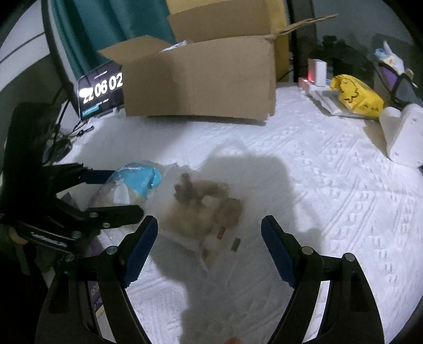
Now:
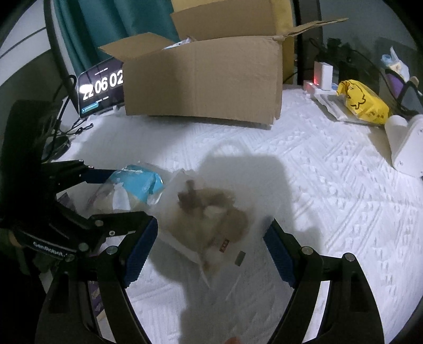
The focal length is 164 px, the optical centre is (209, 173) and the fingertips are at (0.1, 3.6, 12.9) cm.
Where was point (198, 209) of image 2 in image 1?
[195, 201]
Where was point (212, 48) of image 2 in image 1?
[207, 49]
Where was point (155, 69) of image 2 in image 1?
[153, 72]
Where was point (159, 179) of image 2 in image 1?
[158, 174]
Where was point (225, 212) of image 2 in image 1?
[221, 203]
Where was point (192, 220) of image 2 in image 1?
[189, 211]
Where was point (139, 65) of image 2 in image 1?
[138, 68]
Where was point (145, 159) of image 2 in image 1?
[145, 159]
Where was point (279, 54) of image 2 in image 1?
[271, 53]
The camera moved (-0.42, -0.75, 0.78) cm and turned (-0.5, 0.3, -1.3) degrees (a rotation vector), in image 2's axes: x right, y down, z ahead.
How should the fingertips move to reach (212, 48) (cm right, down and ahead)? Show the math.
Match in image 1: (207, 49)
Lens distortion: too large to triangulate
Depth by eye ≈ 16.4 cm
Right of the camera ≈ 0.4 cm
Down from the camera ≈ -16.0 cm
From the fingertips = (right, down, depth) - fingertips = (0.4, -16.0, 16.4) - (0.1, 3.6, 12.9) = (0.3, -19.6, 3.5) cm
If I closed now, would that point be between the fingertips? no
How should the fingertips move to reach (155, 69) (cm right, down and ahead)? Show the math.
Match in image 1: (153, 72)
Lens distortion: too large to triangulate
Depth by eye ≈ 20.5 cm
Right of the camera ≈ -8.3 cm
Down from the camera ≈ -15.9 cm
From the fingertips = (right, down, depth) - fingertips = (-8.3, -15.9, 20.5) - (0.1, 3.6, 12.9) = (-8.4, -19.5, 7.6) cm
If I closed now, would that point be between the fingertips? no
